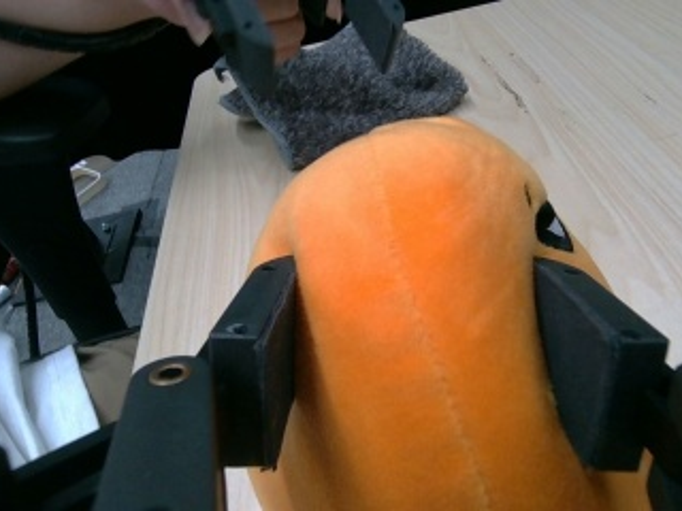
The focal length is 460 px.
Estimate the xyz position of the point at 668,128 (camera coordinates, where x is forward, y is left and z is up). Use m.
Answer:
(0.282, -0.209, 0.081)

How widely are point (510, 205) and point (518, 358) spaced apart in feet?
0.089

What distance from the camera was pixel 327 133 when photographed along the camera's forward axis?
32.5 centimetres

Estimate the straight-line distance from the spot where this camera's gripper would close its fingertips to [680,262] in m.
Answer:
0.182

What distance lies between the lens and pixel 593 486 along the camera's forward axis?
7.4cm

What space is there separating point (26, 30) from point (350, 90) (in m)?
0.210

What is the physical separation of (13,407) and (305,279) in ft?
1.046

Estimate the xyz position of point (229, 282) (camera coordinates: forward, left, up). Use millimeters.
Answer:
(268, 63, -15)

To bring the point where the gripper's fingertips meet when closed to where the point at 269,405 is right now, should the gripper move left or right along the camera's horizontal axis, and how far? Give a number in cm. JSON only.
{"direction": "left", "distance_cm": 2.6}

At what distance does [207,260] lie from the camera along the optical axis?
0.284 meters

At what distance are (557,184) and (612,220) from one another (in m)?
0.041

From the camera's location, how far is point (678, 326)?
0.633 ft

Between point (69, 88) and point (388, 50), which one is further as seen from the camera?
point (69, 88)

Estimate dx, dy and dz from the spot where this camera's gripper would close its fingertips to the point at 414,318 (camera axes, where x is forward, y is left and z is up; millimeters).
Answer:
(-38, 4, -4)

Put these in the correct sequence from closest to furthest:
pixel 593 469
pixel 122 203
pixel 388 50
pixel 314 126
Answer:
pixel 593 469, pixel 388 50, pixel 314 126, pixel 122 203

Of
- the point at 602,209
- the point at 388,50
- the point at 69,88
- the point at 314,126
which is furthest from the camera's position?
the point at 69,88

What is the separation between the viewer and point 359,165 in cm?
8.1

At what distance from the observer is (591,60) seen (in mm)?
355

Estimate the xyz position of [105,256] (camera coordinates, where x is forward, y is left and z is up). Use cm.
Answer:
(139.3, 68.6, -0.3)

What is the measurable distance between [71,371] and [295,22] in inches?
11.19

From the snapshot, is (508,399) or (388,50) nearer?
(508,399)

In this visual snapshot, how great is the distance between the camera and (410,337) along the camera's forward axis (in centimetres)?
7.4

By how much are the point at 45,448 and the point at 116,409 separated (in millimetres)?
42

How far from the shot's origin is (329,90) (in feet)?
1.074

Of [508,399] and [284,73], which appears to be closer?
[508,399]

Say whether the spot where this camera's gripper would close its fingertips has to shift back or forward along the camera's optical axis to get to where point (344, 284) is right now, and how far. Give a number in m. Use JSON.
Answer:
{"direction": "back", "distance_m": 0.035}

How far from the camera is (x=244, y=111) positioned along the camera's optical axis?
352 millimetres
